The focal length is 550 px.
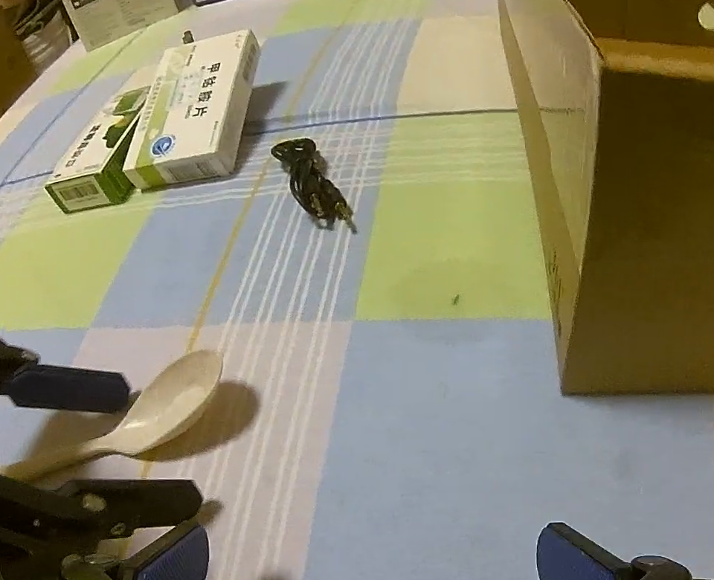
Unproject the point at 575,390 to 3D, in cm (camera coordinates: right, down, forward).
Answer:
(8.0, 3.5, 19.1)

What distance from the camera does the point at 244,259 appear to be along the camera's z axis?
0.927ft

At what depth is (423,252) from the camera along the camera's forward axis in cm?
26.0

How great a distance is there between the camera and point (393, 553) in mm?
166

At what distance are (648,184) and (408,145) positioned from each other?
21.4cm

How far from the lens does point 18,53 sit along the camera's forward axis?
3.918 feet

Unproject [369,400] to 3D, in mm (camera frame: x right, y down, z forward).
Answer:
(5, 42, 209)

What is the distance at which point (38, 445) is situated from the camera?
22.3 centimetres

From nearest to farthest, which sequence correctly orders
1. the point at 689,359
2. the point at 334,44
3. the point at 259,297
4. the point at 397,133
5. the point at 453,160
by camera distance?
the point at 689,359
the point at 259,297
the point at 453,160
the point at 397,133
the point at 334,44

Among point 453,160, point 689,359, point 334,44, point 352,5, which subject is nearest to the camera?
point 689,359

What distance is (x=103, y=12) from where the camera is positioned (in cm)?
59.7

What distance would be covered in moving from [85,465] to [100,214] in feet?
0.650

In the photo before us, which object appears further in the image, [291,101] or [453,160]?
[291,101]

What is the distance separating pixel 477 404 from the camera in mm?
199

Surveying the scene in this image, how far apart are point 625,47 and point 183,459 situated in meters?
0.418

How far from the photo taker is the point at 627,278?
0.146m

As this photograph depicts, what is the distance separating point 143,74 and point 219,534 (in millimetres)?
479

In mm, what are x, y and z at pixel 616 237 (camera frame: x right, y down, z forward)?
(68, -16, 136)

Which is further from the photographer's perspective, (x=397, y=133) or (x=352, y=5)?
(x=352, y=5)

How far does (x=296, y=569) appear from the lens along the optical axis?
0.168m

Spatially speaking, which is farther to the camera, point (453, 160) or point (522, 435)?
point (453, 160)

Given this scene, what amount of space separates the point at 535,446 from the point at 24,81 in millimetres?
1542

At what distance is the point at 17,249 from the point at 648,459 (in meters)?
0.405
